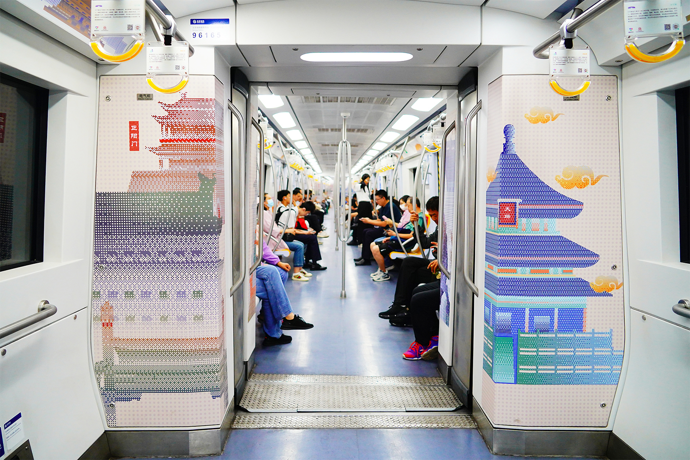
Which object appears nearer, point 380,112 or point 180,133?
point 180,133

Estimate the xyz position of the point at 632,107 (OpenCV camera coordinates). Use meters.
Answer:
(1.60, -0.68, 2.32)

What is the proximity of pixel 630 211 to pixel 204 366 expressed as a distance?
2.60 meters

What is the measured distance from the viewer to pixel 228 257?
2672 mm

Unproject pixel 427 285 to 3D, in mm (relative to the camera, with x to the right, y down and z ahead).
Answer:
(838, 567, 4238)

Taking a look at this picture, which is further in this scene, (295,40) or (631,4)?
(295,40)

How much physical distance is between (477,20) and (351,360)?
2892 mm

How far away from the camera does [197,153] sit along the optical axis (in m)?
2.33

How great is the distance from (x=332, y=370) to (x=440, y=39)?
2.70 m

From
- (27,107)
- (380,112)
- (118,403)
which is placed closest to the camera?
(27,107)

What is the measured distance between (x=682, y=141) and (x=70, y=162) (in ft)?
10.5

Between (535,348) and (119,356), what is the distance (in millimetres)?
2418

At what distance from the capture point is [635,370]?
2.37 m

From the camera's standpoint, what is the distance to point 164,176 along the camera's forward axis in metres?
2.34

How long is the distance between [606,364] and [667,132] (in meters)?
1.34

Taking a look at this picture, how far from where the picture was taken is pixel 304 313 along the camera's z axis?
5.28 meters

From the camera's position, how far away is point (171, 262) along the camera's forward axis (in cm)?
238

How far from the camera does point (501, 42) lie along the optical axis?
93.0 inches

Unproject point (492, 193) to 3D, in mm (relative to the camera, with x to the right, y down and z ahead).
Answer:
(883, -218, 2504)

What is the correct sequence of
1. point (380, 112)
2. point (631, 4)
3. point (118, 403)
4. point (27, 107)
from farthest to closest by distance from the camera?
point (380, 112)
point (118, 403)
point (27, 107)
point (631, 4)

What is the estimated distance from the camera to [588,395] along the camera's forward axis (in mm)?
2465

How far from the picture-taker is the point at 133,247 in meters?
2.36

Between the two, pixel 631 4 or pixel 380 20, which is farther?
pixel 380 20
